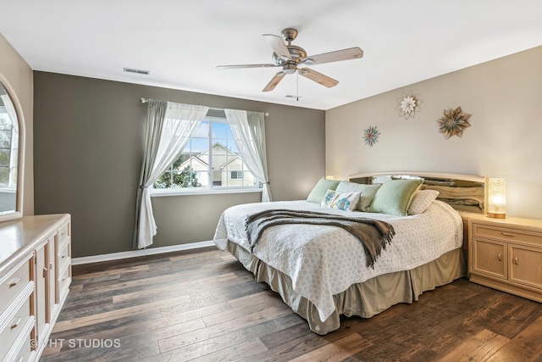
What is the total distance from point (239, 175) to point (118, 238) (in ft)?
6.72

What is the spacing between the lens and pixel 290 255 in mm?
2170

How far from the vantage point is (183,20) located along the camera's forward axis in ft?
7.41

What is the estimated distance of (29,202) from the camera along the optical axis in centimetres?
310

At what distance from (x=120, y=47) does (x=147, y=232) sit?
7.55ft

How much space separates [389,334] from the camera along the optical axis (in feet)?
6.56

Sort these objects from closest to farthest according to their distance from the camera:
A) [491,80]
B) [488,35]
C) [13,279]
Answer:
1. [13,279]
2. [488,35]
3. [491,80]

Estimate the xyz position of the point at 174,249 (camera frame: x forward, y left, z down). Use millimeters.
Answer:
(4094, 1459, 1032)

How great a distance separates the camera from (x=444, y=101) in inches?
138

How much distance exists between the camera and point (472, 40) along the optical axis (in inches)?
102

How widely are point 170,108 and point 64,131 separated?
1.32 m

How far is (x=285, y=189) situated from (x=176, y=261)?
89.7 inches

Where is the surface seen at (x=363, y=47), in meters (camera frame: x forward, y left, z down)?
(2.73, -0.93, -1.34)

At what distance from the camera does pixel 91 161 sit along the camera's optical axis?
11.7 ft

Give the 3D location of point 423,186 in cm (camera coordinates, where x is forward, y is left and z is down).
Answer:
(355, -200, 8)

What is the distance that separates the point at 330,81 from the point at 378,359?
2353 millimetres

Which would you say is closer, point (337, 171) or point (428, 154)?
point (428, 154)

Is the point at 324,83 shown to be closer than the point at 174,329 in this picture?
No

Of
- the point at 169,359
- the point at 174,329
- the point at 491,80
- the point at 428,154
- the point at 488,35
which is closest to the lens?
the point at 169,359

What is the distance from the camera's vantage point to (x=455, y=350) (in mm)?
1816

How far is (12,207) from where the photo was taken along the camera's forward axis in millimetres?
2453

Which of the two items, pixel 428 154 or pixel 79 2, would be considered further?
pixel 428 154

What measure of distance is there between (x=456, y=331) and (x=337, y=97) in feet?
11.8
